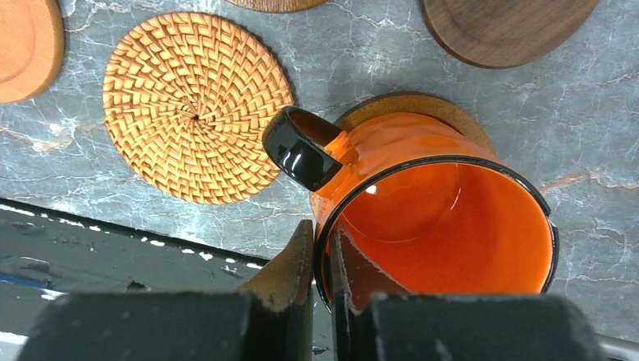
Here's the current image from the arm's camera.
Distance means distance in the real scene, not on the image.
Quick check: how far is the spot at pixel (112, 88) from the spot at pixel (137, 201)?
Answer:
A string stretched from the spot at pixel (112, 88) to the spot at pixel (137, 201) would measure 2.8 inches.
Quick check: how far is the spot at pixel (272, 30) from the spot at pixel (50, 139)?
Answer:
A string stretched from the spot at pixel (272, 30) to the spot at pixel (50, 139) would measure 5.8 inches.
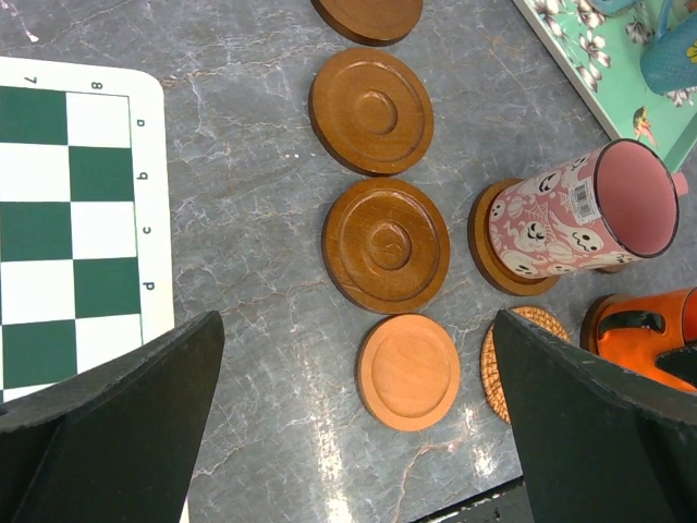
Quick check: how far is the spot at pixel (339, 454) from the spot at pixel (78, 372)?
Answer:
A string stretched from the spot at pixel (339, 454) to the spot at pixel (78, 372) would measure 7.1 inches.
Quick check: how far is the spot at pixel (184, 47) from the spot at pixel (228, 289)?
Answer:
A string stretched from the spot at pixel (184, 47) to the spot at pixel (228, 289) would measure 7.1 inches.
